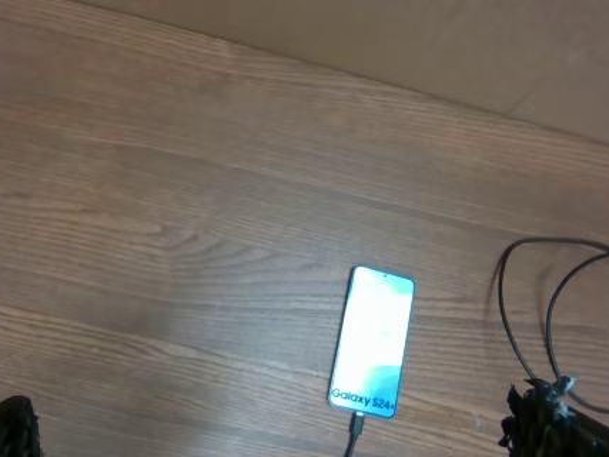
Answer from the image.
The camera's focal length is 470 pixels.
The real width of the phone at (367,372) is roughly 7.4 centimeters.
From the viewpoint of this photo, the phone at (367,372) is 50.4 centimeters away.
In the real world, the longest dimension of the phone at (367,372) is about 15.6 centimeters.
